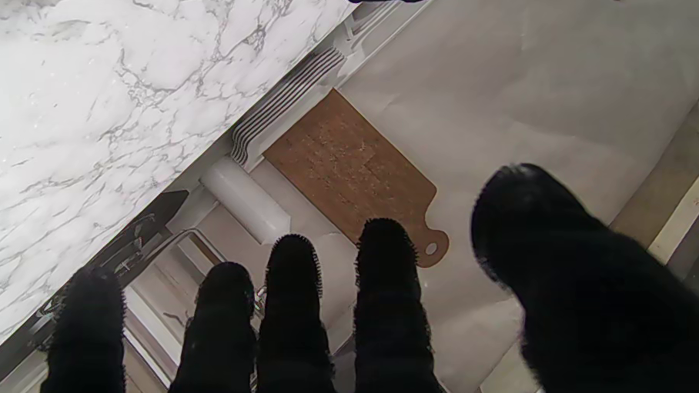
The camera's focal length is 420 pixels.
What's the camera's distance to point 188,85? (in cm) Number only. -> 36.2
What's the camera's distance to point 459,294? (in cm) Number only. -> 70.2
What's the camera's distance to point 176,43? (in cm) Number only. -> 28.4
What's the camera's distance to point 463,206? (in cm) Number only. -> 71.4
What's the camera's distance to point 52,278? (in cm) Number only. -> 45.7
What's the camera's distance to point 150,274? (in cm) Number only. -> 62.0
